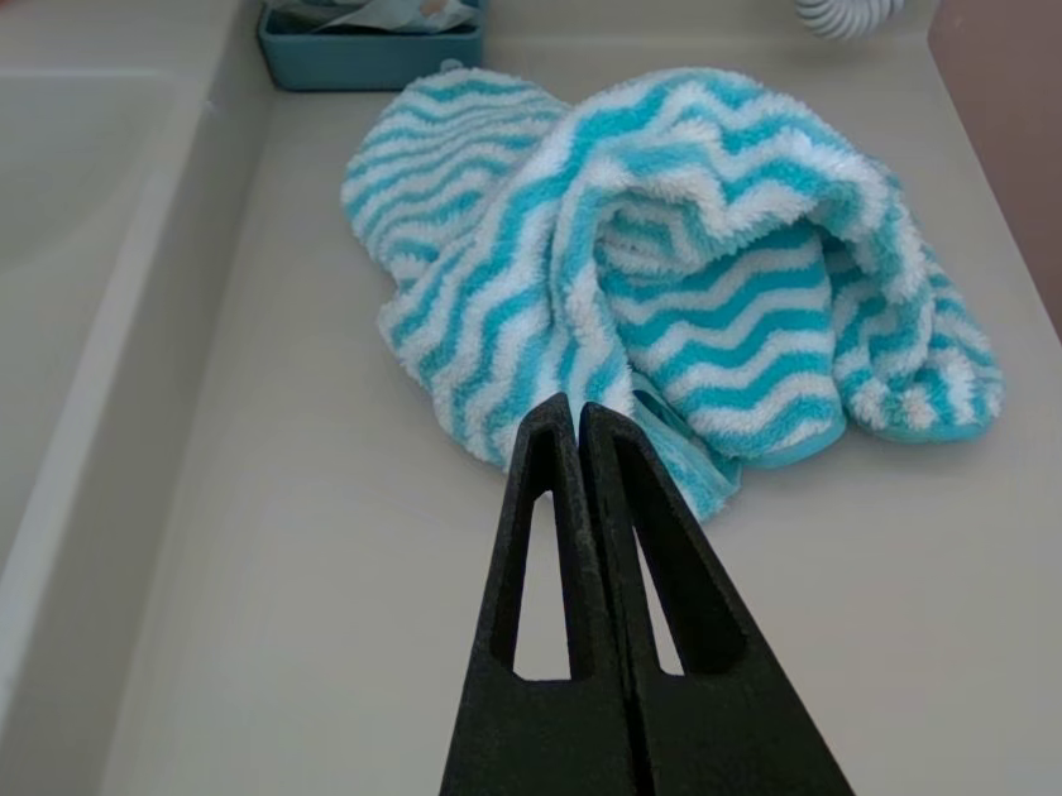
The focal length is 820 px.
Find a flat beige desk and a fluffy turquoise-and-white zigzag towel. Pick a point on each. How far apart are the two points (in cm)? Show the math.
Flat beige desk: pixel (320, 605), depth ≈ 28.9 cm
Fluffy turquoise-and-white zigzag towel: pixel (649, 267), depth ≈ 28.2 cm
Gap across the image ≈ 16.5 cm
Depth gap = 28.9 − 28.2 = 0.7 cm
Total distance = √(gap across the image² + depth gap²) = √(16.5² + 0.7²) = 16.5 cm
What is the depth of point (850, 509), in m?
0.304
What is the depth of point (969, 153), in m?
0.402
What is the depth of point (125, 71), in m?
0.349
